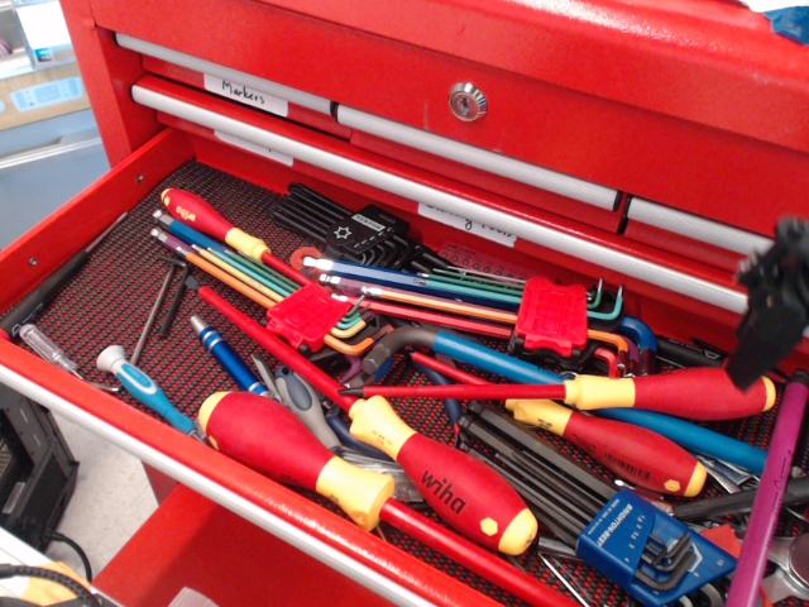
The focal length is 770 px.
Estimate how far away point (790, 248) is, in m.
0.247
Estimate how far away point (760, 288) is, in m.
0.266
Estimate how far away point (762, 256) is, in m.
0.262
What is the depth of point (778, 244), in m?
0.254
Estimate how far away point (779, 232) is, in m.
0.248
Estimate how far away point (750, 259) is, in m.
0.267
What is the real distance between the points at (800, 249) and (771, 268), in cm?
1.6
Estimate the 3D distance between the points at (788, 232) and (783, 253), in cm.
1.0
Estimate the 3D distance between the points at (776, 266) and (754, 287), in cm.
1.0
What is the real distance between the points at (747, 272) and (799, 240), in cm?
2.2
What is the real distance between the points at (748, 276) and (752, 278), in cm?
0.2
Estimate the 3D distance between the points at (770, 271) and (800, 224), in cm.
1.9
